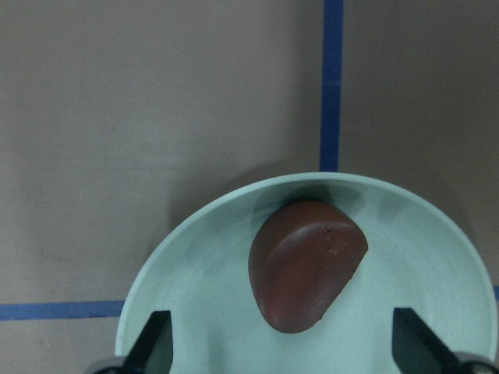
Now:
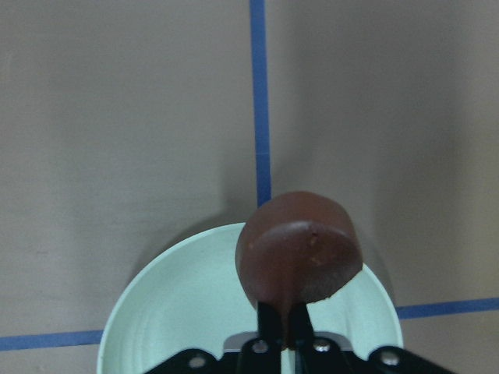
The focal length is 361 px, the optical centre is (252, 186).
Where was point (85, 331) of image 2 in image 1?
[99, 301]
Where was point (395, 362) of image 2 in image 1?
on the gripper
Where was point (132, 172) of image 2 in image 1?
[161, 101]
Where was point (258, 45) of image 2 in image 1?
out of view
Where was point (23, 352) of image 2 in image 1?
[22, 324]
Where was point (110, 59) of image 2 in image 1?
out of view
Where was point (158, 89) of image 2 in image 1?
out of view
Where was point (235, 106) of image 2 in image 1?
[300, 15]
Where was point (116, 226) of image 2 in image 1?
[139, 172]
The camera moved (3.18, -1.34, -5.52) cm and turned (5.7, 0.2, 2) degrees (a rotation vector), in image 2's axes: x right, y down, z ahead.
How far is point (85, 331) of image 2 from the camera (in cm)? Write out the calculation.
Match in image 1: (99, 301)
Lens distortion: small
Without the rotation = (99, 301) rotated by (-5.7, -0.2, -2) degrees = (96, 348)
Parallax in y = 348 − 331 = 17 px
Pixels from centre = 348 − 186 = 162 px
Depth = (focal length × move down − pixels from centre × move ahead) ÷ parallax = (361 × (-1.34) − 162 × (-5.52)) ÷ 17 = (-483.74 − (-894.24)) ÷ 17 = 410.5 ÷ 17 = 24.1 cm
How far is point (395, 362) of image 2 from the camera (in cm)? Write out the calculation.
Match in image 1: it moves with the camera, so can't triangulate
Depth by eye ≈ 10.3 cm
